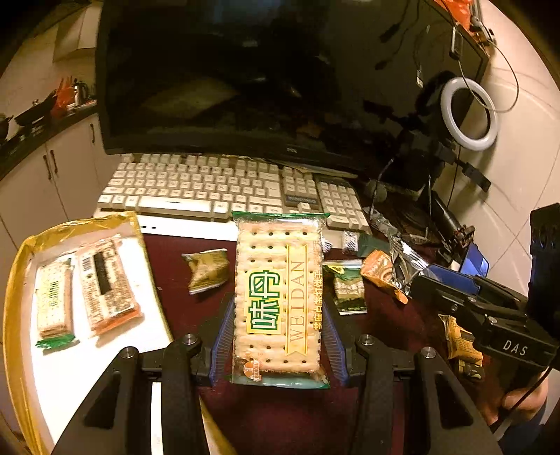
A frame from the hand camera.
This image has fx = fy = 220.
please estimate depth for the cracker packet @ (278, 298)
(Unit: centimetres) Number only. 10.8
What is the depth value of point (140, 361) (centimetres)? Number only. 6.3
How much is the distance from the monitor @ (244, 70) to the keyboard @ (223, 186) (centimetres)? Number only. 18.5
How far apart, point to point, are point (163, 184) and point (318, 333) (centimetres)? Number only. 28.9
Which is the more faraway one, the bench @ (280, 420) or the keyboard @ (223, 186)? keyboard
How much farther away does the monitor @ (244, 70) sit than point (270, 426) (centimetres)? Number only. 11.0
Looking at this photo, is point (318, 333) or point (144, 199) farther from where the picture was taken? point (144, 199)
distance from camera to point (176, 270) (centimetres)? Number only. 22.6
